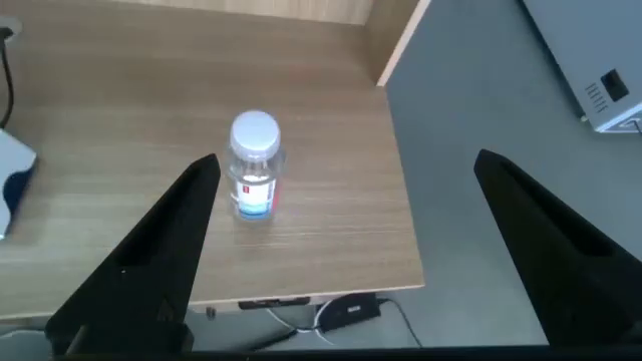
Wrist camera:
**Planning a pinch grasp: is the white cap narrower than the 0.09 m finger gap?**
yep

